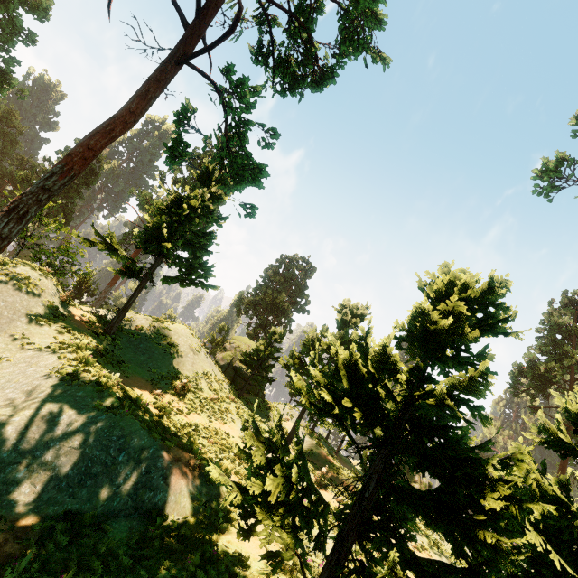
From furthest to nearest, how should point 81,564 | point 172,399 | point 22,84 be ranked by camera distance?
point 22,84
point 172,399
point 81,564

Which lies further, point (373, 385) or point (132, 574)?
point (132, 574)

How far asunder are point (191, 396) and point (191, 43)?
15.2 metres

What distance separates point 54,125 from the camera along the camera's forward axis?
78750 mm

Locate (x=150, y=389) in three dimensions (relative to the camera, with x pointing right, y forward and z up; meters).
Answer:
(-6.63, 13.82, -4.82)

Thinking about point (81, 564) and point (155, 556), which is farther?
point (155, 556)

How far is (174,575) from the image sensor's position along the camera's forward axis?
594 cm

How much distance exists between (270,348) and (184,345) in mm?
6717

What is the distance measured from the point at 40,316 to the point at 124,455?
8627 millimetres

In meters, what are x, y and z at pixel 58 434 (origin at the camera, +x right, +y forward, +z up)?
(-6.16, 7.72, -3.90)

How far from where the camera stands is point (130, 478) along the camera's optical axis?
7566mm

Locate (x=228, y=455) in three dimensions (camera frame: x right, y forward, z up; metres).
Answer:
(-2.42, 11.63, -6.71)

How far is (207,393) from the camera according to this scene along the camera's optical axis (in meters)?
16.5

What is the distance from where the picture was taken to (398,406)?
3.66 meters

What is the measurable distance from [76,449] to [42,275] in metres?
10.4

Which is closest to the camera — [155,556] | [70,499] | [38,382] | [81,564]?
[81,564]

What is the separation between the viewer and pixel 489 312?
3291 millimetres

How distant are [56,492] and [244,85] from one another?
1293 cm

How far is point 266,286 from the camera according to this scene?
44844 millimetres

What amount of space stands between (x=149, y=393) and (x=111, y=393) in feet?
14.6

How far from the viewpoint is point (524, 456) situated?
113 inches

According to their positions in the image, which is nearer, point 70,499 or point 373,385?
point 373,385

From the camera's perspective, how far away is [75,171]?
8.91 m
